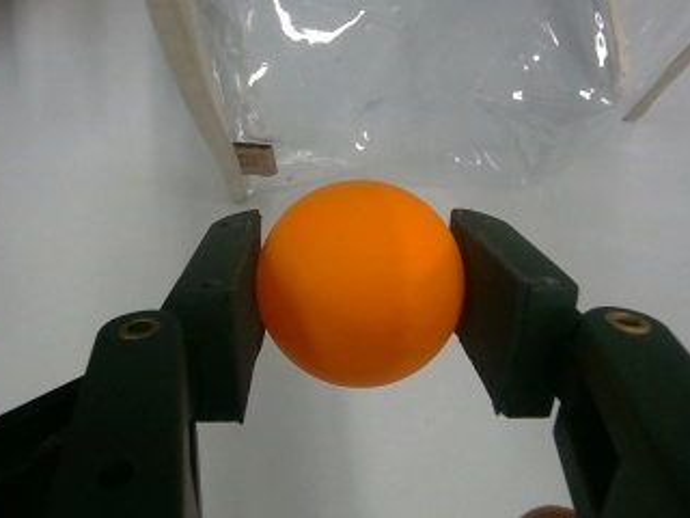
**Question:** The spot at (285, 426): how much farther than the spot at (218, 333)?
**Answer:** 161 mm

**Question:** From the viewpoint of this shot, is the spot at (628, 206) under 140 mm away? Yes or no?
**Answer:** No

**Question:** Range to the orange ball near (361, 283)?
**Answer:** 88 mm

